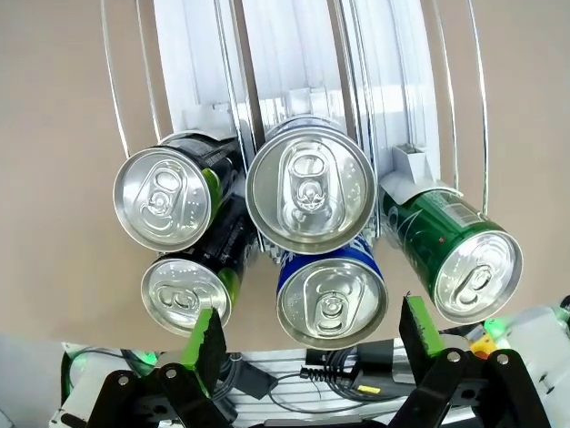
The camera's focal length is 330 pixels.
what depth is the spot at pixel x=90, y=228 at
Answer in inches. 11.7 in
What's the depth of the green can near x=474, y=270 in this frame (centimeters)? 13.5 cm
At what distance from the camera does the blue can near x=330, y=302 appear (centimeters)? 14.3 cm
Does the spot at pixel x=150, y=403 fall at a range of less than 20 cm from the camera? yes
